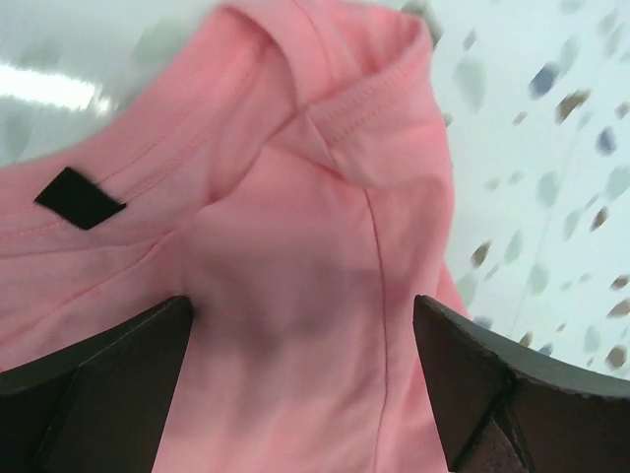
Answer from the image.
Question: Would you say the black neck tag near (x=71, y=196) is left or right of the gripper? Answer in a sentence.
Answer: Measured against the claw, the black neck tag near (x=71, y=196) lies left.

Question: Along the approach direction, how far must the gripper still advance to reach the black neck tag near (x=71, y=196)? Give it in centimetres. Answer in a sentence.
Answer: Only counting the approach direction, the black neck tag near (x=71, y=196) is forward of the fingertip plane by 1.3 centimetres.

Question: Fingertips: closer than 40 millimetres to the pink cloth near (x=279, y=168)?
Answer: No.

